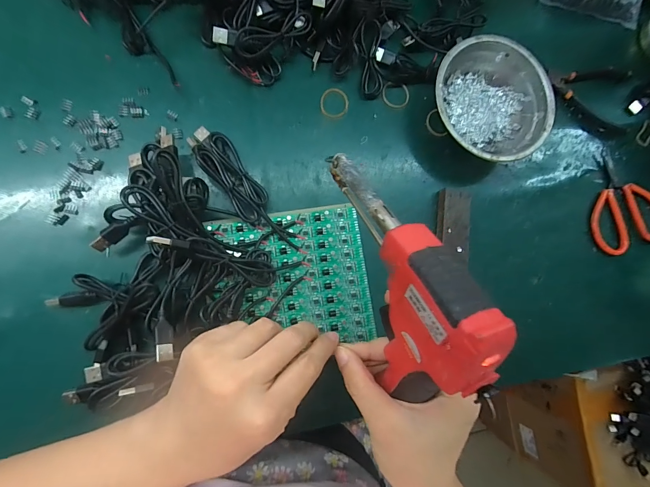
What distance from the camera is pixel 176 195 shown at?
0.27 meters

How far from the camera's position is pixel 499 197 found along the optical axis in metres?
0.36

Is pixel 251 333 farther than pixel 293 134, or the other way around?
pixel 293 134

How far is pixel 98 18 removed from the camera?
296 millimetres

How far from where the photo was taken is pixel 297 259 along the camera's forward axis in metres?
0.32

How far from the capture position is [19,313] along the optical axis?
27.5 cm

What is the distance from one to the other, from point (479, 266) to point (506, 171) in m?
0.11

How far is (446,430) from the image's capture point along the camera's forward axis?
0.20 metres

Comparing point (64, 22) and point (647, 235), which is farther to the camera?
point (647, 235)

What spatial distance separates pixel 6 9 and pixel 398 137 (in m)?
0.38

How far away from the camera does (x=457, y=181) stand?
0.35 metres

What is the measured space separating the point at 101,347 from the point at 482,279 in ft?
1.18

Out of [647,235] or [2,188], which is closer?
[2,188]

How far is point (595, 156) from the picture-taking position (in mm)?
378

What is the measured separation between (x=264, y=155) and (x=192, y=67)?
108 mm

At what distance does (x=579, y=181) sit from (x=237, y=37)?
0.39m

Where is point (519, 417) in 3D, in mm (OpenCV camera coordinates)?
(510, 458, 852)

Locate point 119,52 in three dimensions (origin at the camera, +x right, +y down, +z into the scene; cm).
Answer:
(-19.0, -17.7, 30.0)

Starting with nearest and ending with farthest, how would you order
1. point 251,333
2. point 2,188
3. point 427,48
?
1. point 251,333
2. point 2,188
3. point 427,48

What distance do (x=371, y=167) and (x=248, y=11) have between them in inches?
7.22

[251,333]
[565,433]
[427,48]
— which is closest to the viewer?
[251,333]

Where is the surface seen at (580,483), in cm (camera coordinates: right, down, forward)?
(56.1, 52.8, 71.2)

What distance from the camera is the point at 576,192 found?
368 mm
